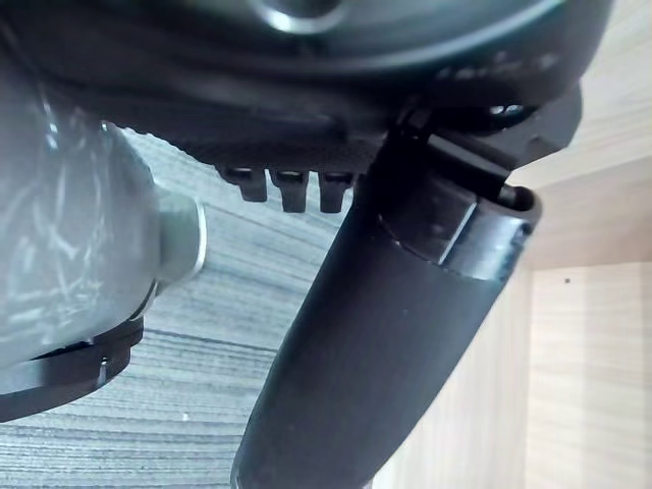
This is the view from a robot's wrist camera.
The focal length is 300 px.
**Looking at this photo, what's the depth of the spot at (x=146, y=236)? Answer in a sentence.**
Its depth is about 0.111 m.

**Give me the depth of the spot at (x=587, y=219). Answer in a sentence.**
I'd say 0.485 m.

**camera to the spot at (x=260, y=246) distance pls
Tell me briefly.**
Somewhere near 0.489 m.

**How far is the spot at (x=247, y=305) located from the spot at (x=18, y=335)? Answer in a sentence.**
I get 0.409 m.

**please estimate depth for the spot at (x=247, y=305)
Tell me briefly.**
Depth: 0.467 m.

